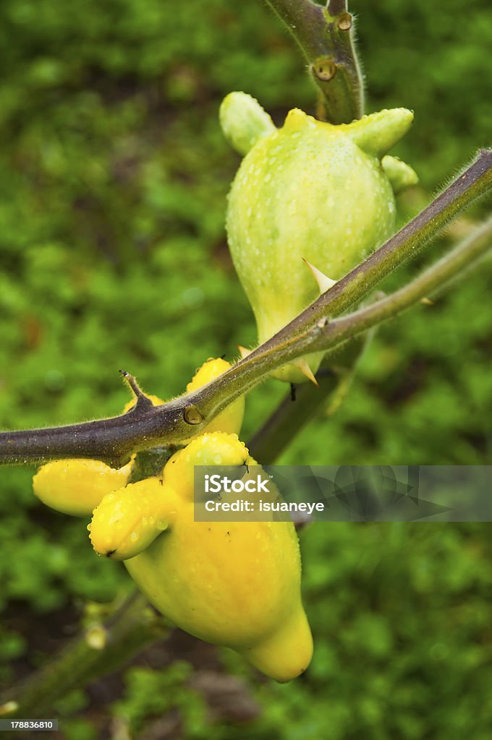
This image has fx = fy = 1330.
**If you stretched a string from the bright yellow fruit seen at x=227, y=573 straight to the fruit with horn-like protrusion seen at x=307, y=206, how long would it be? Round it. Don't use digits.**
Eight centimetres.

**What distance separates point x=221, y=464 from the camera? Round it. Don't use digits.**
Twenty-seven centimetres.

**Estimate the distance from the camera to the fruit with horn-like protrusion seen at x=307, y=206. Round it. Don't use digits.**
Thirty centimetres.

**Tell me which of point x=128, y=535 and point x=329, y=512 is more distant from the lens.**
Point x=329, y=512.

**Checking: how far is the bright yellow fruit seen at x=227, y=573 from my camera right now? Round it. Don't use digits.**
Twenty-nine centimetres.

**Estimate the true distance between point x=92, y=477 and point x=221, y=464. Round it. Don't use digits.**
Four centimetres.

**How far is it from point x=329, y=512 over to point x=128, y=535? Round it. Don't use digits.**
Nine centimetres.

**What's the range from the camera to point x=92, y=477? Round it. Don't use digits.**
Twenty-nine centimetres.

